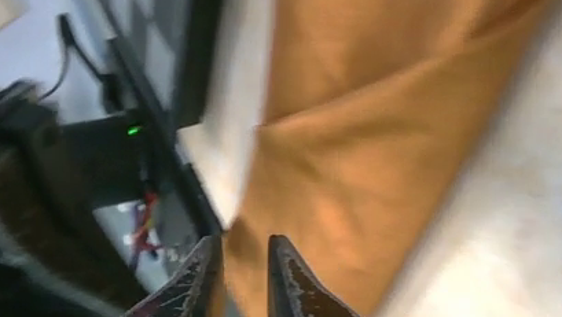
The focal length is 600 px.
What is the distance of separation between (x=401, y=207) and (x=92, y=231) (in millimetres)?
118

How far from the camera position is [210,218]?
356 millimetres

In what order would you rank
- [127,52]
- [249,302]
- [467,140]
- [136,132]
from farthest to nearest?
[136,132]
[127,52]
[249,302]
[467,140]

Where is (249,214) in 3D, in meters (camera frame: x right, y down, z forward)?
(-0.014, 0.024, 0.253)

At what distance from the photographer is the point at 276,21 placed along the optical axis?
0.698 feet

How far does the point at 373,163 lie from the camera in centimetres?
18.0

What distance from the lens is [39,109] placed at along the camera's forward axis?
0.21 metres

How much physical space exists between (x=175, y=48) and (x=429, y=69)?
0.585 ft

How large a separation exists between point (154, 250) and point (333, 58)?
0.31 m

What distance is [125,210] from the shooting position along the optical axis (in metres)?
0.51

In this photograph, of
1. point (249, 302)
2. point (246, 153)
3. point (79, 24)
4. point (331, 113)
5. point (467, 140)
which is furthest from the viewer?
point (79, 24)

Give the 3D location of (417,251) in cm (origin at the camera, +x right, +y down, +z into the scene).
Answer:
(4.4, 3.1, 19.6)

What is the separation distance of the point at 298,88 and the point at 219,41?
0.10 meters

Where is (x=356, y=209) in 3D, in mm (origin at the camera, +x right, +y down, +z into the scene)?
(24, 16, 192)

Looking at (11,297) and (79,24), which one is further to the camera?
(79,24)

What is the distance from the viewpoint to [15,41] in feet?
2.14

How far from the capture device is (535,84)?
14.4 cm

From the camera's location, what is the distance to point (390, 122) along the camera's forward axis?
16.8cm

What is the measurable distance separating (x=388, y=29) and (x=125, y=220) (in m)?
0.39

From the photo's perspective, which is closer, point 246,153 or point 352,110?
point 352,110

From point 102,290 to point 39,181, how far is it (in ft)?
0.15

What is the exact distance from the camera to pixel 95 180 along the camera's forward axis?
0.39m

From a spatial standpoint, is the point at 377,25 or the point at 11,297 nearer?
the point at 377,25
